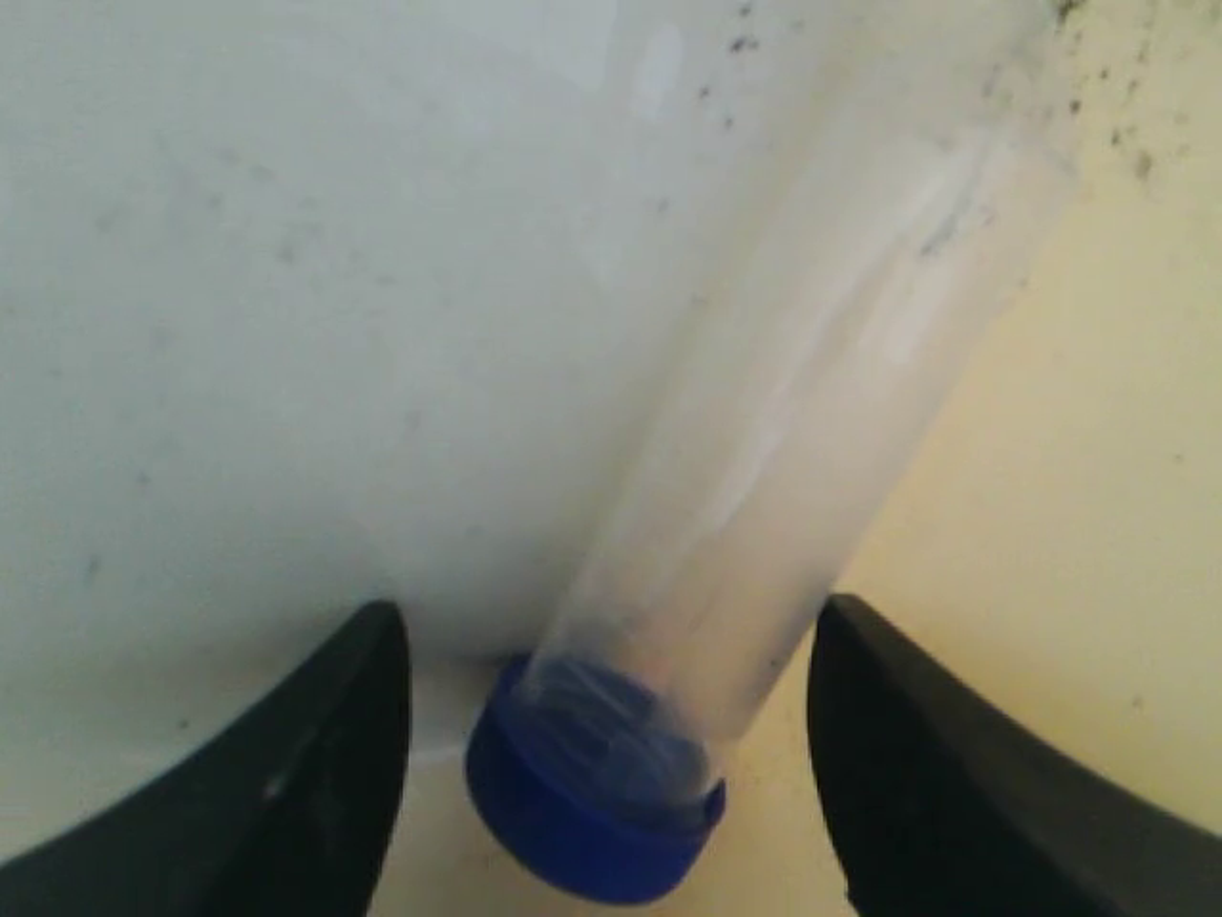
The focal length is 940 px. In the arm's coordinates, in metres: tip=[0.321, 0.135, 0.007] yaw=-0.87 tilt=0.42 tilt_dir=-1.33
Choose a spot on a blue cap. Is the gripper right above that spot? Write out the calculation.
Blue cap: at (583, 812)
Spot straight below the gripper: (603, 668)
Offset right in the image: about -0.008 m
Offset up in the image: about -0.005 m
Image right, in the arm's axes = (cos(yaw), sin(yaw)) = (cos(-0.87), sin(-0.87)) = (0.645, -0.764)
Image up, in the arm's axes = (-sin(yaw), cos(yaw)) = (0.764, 0.645)
Move = offset right * image right + offset up * image up = -0.008 * (0.645, -0.764) + (-0.005) * (0.764, 0.645) = (-0.009, 0.003) m
Goal = tip + move = (0.321, 0.135) + (-0.009, 0.003) = (0.312, 0.138) m
Length of the move = sqrt((-0.009)^2 + 0.003^2) = 0.009 m
Lined up (within 0.02 m)? 0.009 < 0.02, so yes
